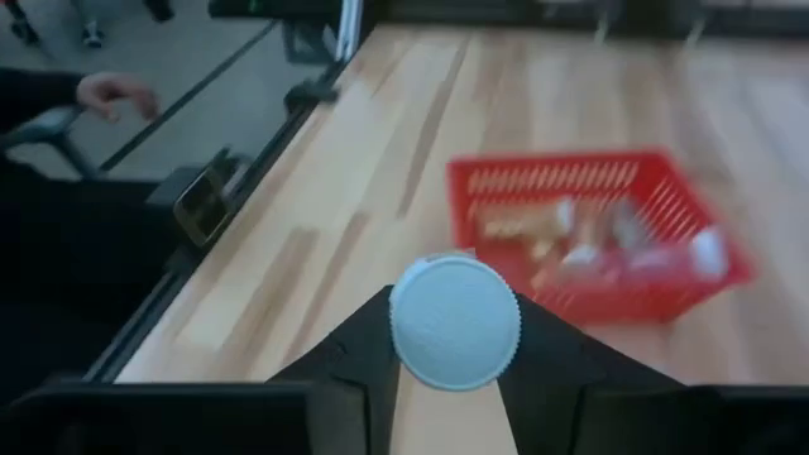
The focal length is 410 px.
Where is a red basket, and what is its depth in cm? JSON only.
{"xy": [636, 175], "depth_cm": 29.4}
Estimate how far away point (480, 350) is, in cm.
7.9
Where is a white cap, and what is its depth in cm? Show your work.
Position in the image: (453, 301)
Edge pixels: (455, 255), (455, 389)
Size in pixels = 389 - 255 = 134 px
Actual size ~ 2.6 cm
Distance = focal length * actual size / size in pixels = 410 * 2.6 / 134 = 8.0 cm
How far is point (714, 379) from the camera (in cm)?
23.2
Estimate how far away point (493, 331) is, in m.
0.080
